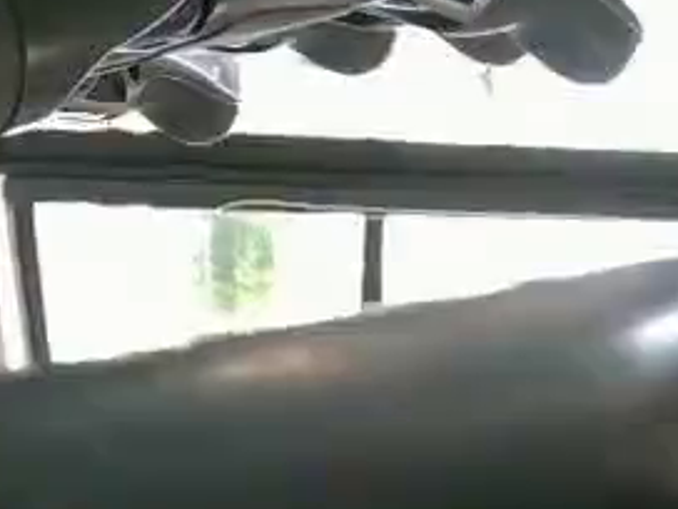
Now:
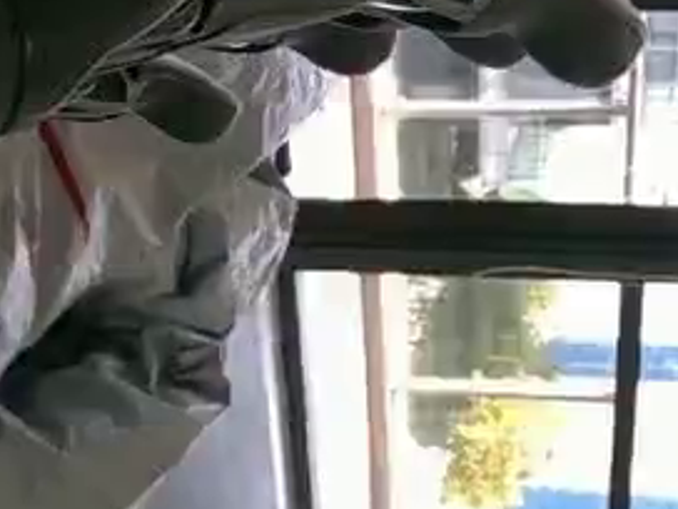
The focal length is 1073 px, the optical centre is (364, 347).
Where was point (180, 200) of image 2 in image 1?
out of view
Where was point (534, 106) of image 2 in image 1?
hidden
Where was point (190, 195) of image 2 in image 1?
out of view
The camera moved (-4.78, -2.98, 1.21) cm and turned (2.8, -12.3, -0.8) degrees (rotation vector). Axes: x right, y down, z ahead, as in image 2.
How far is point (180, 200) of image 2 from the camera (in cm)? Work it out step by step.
Match in image 1: out of view, so can't triangulate
Depth by eye ≈ 30.6 cm
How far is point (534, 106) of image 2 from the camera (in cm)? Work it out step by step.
Match in image 1: hidden, so can't triangulate
Depth by eye ≈ 212.2 cm
